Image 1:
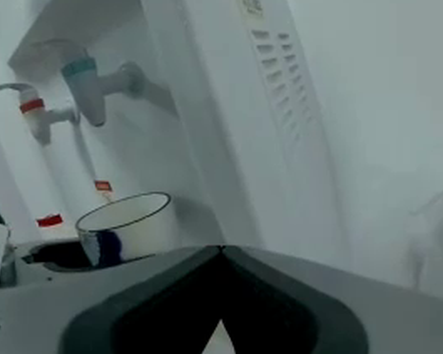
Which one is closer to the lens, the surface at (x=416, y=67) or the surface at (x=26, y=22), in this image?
I'd say the surface at (x=26, y=22).
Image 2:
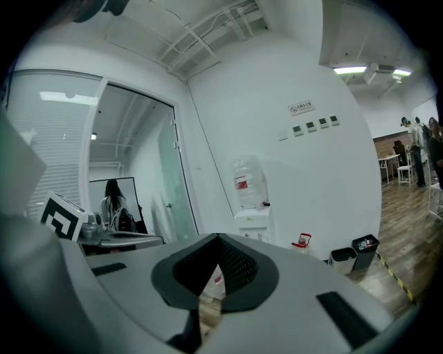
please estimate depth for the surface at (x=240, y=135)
It's about 1062mm away.
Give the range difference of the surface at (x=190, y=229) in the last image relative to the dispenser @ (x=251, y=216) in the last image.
by 394mm
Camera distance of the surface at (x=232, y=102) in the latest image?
Approximately 1066mm.
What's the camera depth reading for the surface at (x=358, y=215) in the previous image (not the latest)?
Around 408mm.
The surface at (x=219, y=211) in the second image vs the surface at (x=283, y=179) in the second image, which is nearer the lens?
The surface at (x=283, y=179) in the second image is closer.
